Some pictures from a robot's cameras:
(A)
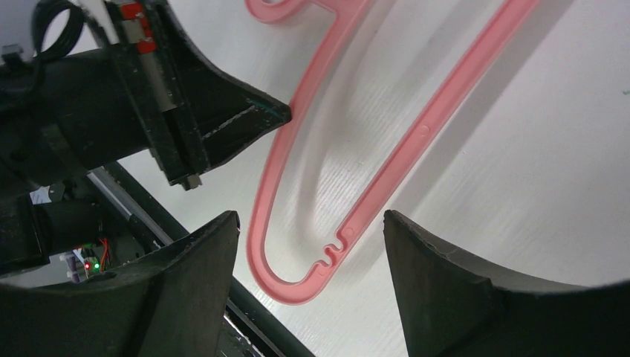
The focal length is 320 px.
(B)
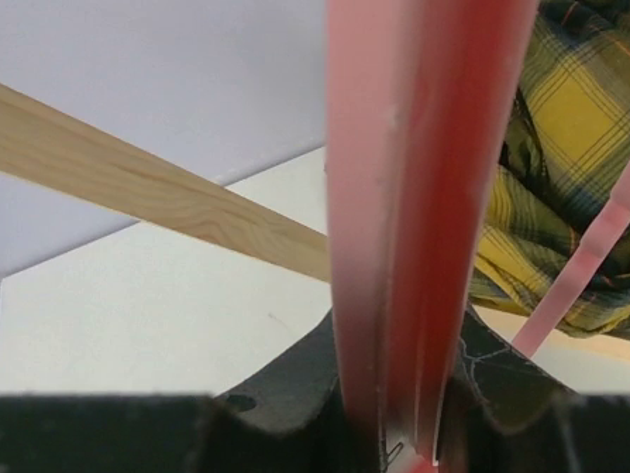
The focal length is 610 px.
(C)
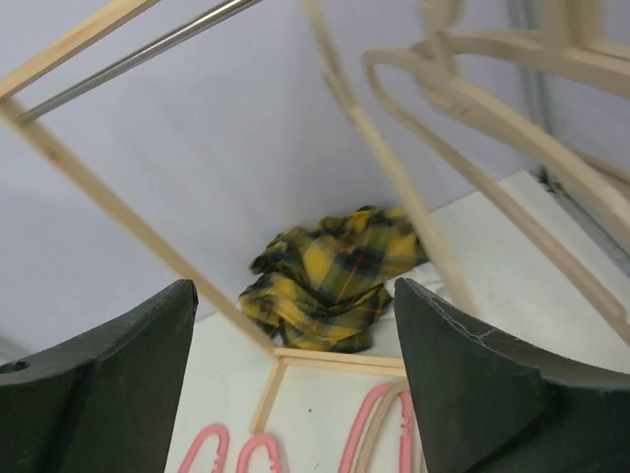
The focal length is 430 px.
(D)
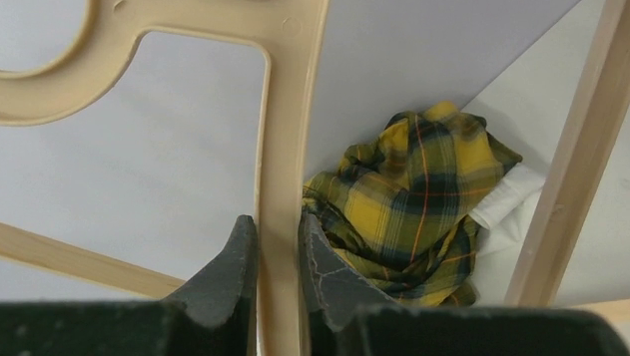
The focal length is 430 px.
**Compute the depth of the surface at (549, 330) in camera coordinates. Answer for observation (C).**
23.5 in.

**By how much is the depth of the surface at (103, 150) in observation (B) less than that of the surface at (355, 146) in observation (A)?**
2.0 in.

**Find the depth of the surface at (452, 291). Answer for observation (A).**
3.0 in.

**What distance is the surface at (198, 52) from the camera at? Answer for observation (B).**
18.3 in.

